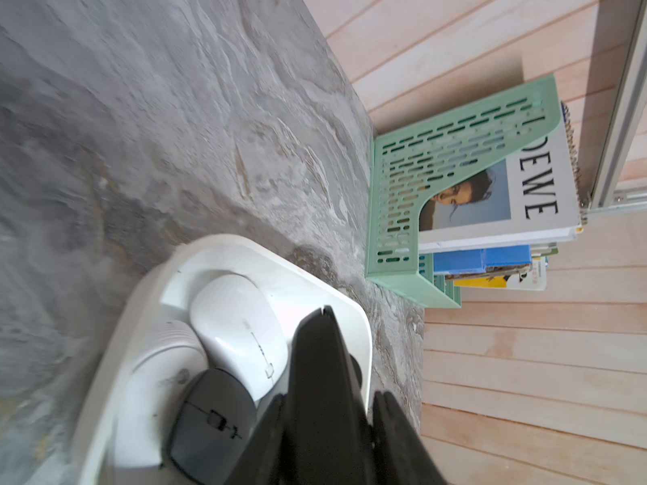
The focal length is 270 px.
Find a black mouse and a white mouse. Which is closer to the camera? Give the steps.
Black mouse: pixel (216, 413), depth ~ 17.6 cm
White mouse: pixel (235, 324), depth ~ 21.8 cm
Comparison: 17.6 < 21.8
Closer to the camera: black mouse
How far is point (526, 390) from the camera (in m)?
0.587
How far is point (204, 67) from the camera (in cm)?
24.2
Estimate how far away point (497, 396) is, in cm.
61.0
